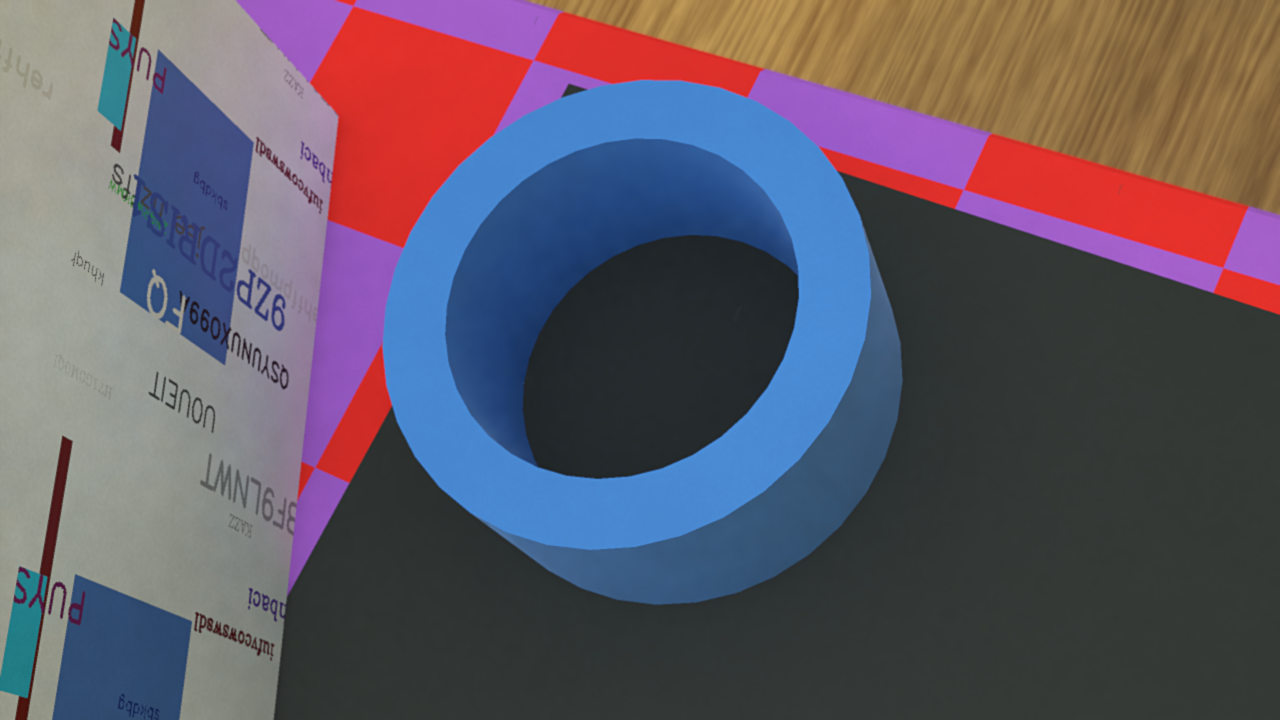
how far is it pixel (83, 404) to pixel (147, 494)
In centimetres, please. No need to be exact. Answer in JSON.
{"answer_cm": 3}
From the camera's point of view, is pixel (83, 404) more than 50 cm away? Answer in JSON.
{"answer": false}
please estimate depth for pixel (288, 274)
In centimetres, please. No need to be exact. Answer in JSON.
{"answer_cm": 39}
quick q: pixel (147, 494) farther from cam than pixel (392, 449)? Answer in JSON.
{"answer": false}
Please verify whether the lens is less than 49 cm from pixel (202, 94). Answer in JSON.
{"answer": true}
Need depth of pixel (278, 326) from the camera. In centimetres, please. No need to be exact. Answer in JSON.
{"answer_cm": 38}
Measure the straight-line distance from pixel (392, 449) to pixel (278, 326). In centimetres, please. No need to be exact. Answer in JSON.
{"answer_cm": 4}
